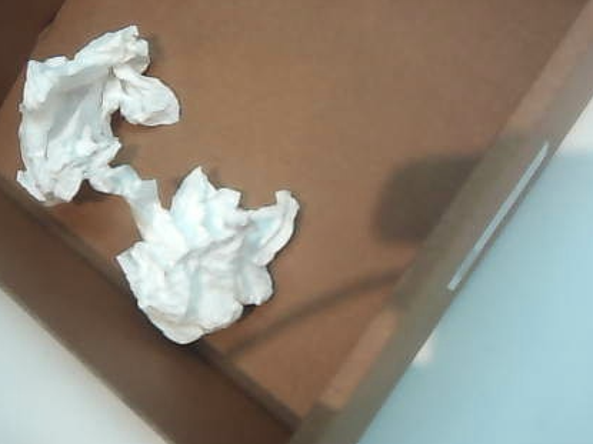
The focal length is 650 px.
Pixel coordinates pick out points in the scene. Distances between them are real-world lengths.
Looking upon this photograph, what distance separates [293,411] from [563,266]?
0.301 feet

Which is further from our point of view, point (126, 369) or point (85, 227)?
point (85, 227)

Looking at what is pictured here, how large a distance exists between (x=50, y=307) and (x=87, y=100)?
0.264ft

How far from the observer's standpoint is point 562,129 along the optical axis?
17.7 cm

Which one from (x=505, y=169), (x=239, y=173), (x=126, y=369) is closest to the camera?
(x=505, y=169)

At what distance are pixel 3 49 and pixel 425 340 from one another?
197 mm

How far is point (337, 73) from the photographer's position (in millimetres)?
220

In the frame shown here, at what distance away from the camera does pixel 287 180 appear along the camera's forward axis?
0.718 feet

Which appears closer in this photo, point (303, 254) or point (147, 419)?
point (147, 419)

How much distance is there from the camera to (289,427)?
203 mm

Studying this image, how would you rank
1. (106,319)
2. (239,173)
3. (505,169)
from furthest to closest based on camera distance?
(239,173) → (106,319) → (505,169)

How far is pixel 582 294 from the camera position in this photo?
0.186m

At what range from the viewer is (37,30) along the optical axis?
0.873 ft

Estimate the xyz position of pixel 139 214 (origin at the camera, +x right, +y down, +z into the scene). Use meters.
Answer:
(-0.047, -0.002, 0.193)

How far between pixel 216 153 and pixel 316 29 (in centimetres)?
5.5

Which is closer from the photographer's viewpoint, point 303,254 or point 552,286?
point 552,286

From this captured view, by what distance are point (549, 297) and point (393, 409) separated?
0.184 ft

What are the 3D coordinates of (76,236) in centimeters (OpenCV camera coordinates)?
(-8.4, 0.5, 24.5)

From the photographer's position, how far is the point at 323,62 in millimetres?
222

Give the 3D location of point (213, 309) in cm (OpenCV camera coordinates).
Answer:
(-2.5, 2.6, 19.2)

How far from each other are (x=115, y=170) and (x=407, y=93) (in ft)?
0.311

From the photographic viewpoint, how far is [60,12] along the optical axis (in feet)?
0.878

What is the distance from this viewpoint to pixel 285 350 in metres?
0.208
